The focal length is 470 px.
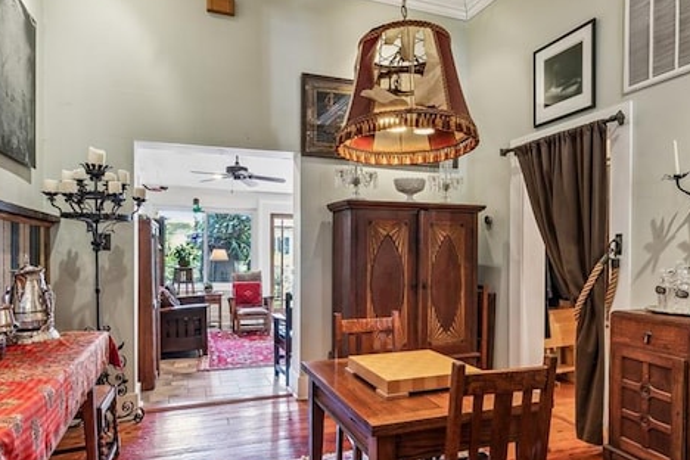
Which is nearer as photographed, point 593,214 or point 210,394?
point 593,214

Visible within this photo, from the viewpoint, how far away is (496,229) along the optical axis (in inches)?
168

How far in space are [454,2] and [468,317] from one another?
10.0 feet

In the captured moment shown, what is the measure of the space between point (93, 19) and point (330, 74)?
75.1 inches

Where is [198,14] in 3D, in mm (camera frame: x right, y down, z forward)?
(-1207, -1777, 3962)

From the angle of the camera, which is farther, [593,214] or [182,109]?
[182,109]

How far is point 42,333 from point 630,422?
3.10 metres

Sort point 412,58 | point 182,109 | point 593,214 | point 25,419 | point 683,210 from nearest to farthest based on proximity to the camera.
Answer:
point 25,419 < point 412,58 < point 683,210 < point 593,214 < point 182,109

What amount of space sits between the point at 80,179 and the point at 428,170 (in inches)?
115

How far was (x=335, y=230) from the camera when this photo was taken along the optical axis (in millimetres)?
4140

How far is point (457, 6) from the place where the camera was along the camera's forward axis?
4.66 meters

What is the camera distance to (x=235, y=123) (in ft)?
13.2

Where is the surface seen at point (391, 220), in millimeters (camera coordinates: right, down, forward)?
(389, -74, 3856)

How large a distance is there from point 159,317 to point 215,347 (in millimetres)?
1449

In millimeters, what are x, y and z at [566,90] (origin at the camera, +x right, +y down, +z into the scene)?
(1649, -1028, 3458)

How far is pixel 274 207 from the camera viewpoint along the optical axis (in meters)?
9.30

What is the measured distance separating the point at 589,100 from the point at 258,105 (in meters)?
2.59

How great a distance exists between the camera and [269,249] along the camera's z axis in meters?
9.21

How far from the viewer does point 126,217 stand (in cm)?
360

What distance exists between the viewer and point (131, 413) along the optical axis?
361cm

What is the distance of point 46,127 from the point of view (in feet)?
11.8

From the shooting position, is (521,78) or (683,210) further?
(521,78)

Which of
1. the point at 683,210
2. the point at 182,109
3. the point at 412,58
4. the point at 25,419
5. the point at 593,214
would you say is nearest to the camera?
the point at 25,419
